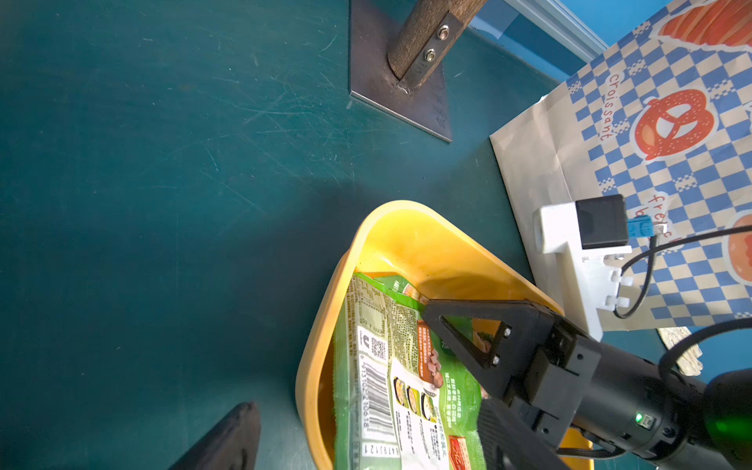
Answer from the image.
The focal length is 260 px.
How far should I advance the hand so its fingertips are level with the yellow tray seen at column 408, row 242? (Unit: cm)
11.2 cm
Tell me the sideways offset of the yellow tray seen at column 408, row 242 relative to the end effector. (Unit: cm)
2.7 cm to the right
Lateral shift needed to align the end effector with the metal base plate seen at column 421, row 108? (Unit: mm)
57 mm to the right
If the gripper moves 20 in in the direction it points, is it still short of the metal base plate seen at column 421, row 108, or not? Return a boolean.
false
